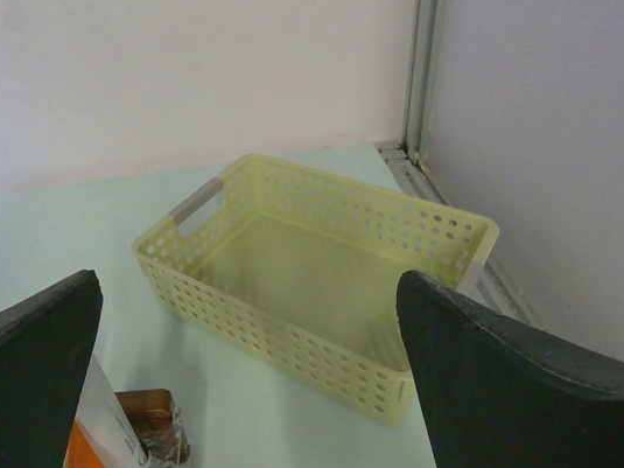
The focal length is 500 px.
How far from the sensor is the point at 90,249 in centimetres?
58.8

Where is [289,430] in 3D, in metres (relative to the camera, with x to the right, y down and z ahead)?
(-0.019, 0.160, 0.413)

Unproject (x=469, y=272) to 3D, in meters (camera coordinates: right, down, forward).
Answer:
(0.138, 0.034, 0.469)

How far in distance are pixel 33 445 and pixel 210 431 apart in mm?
335

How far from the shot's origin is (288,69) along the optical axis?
714 mm

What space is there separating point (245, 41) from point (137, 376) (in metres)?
0.460

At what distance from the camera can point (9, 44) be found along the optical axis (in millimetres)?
606

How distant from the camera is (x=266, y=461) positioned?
392 mm

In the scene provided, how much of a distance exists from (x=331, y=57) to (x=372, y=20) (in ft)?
0.238

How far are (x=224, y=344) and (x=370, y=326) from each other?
0.466 ft

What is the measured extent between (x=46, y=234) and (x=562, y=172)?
0.590 m

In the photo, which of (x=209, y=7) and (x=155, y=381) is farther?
(x=209, y=7)

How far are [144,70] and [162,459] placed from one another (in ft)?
1.688

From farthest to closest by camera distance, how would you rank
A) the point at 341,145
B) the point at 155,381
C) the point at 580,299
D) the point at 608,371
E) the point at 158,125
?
the point at 341,145 > the point at 158,125 > the point at 580,299 > the point at 155,381 > the point at 608,371

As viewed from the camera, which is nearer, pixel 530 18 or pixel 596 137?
pixel 596 137

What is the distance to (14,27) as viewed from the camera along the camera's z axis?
0.595 m

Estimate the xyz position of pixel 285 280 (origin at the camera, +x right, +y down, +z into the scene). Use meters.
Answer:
(-0.031, 0.050, 0.546)

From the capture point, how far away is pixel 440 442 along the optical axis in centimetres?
12.3

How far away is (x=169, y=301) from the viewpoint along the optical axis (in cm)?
49.2

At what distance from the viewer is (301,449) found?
15.79 inches

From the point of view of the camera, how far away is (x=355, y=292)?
0.533m

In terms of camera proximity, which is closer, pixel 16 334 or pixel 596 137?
pixel 16 334

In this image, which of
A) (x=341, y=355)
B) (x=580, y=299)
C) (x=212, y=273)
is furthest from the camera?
(x=212, y=273)
